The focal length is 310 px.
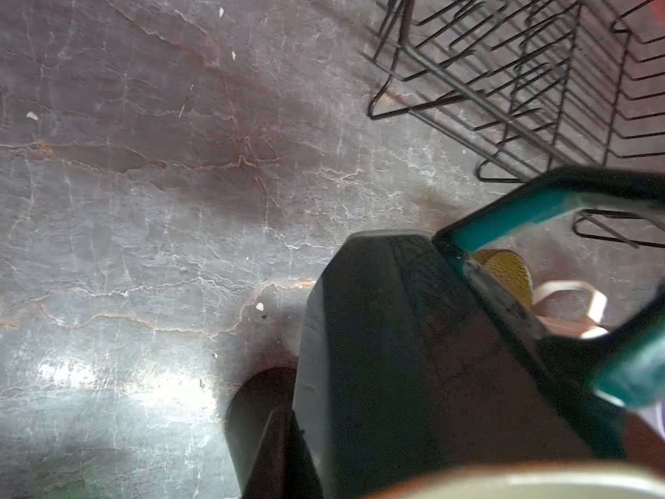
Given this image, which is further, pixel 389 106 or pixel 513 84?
pixel 513 84

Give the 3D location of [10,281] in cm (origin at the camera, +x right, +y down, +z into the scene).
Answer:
(-19.7, 1.8, 17.2)

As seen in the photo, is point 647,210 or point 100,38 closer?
point 647,210

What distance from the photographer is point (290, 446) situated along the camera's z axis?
75 millimetres

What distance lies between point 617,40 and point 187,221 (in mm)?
622

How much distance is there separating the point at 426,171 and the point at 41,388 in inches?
13.80

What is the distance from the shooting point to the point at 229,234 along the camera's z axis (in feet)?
0.774

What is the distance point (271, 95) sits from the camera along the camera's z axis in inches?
9.73

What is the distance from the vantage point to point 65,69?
0.181 m

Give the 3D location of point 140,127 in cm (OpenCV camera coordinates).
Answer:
(-13.3, -7.9, 20.3)

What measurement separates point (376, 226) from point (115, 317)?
223 mm

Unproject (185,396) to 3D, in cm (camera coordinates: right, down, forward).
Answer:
(-11.0, 10.2, 22.5)

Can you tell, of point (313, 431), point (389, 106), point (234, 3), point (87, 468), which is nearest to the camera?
point (313, 431)

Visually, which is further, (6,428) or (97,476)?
(97,476)

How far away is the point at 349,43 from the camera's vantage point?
279mm

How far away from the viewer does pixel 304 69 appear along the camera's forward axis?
0.260 m

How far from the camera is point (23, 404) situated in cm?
17.8

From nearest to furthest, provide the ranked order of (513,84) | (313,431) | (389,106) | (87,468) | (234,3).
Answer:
(313,431) → (87,468) → (234,3) → (389,106) → (513,84)

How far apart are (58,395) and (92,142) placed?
6.11 inches

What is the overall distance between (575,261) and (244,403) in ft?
1.515

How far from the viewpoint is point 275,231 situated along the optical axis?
10.01 inches

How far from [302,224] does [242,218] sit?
0.169 ft

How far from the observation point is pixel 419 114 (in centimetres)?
31.8
